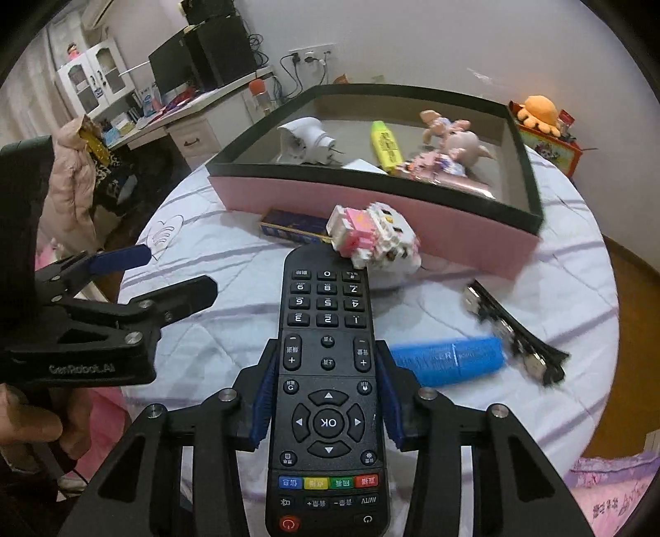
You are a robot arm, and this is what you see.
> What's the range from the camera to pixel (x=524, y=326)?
Its depth is about 12.7 cm.
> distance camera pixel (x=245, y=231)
Roughly 22.3 cm from the viewpoint.
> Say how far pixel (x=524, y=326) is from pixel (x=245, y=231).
About 23.6 cm apart.
